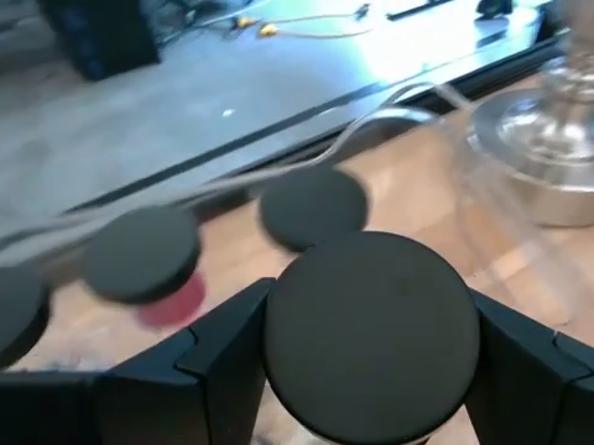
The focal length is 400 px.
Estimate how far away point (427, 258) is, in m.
0.09
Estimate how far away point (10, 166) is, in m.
1.85
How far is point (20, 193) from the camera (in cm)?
170.9
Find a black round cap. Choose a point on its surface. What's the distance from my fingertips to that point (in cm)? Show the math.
Where the fingertips would meet: at (356, 296), depth ≈ 11.0 cm
Black round cap: at (371, 310), depth ≈ 8.4 cm
Ahead = object depth − fingertip depth = 8.4 − 11.0 = -2.6 cm
Right of the fingertips ≈ 0.1 cm
Down from the fingertips ≈ -0.1 cm
Distance = √(ahead² + right² + down²) = √((-2.6)² + 0.1² + (-0.1)²) = 2.6 cm
